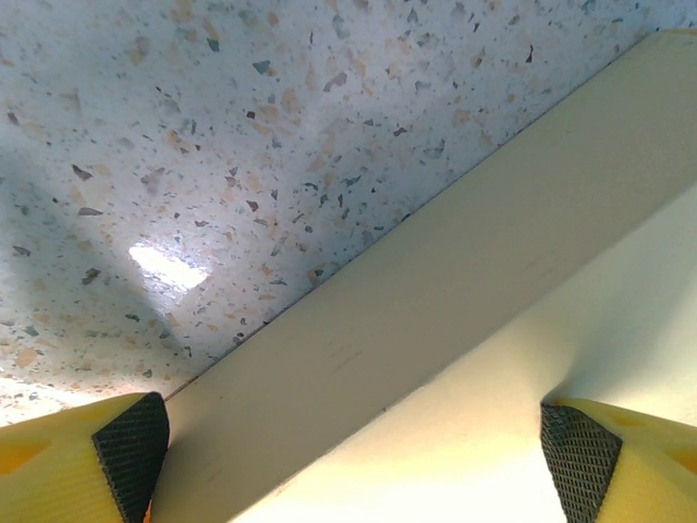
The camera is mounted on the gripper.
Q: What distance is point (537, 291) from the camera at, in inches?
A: 2.7
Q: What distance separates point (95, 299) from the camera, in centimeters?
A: 8.8
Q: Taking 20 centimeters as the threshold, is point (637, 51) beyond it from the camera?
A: no
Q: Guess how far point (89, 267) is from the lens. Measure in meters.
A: 0.084
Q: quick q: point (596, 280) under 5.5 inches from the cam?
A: yes
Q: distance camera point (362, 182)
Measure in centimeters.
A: 9.3
